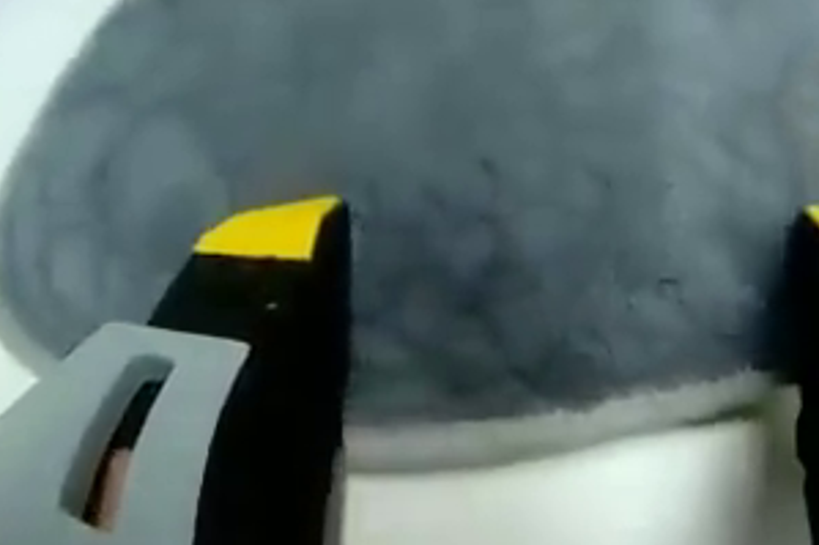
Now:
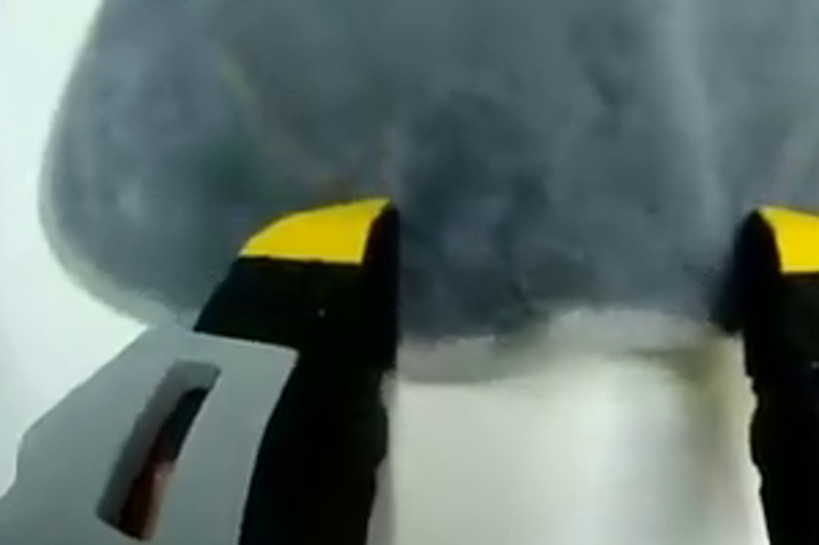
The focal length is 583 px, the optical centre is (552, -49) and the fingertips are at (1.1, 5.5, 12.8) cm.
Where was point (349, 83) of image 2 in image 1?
[318, 168]
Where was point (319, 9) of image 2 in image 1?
[291, 105]
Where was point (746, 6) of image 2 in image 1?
[739, 85]
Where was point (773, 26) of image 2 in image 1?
[770, 99]
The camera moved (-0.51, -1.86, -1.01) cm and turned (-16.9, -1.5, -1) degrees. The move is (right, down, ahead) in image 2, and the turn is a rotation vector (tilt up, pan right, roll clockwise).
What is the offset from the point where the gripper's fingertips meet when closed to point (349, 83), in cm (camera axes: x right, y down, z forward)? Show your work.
Match in image 1: (318, 168)
Lens distortion: too large to triangulate
Depth ~ 14.0 cm
Right of the camera ~ -5.2 cm
Down from the camera ~ 3.4 cm
From the fingertips = (right, down, depth) - fingertips = (-5.2, 3.4, 14.0) - (1.1, 5.5, 12.8) = (-6.3, -2.1, 1.2) cm
Would the fingertips close on that exact spot? no
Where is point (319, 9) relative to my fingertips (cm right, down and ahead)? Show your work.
Match in image 1: (291, 105)
Lens distortion: too large to triangulate
Depth ~ 15.7 cm
Right of the camera ~ -6.7 cm
Down from the camera ~ 1.7 cm
From the fingertips = (right, down, depth) - fingertips = (-6.7, 1.7, 15.7) - (1.1, 5.5, 12.8) = (-7.8, -3.8, 2.9) cm
Would the fingertips close on that exact spot? no
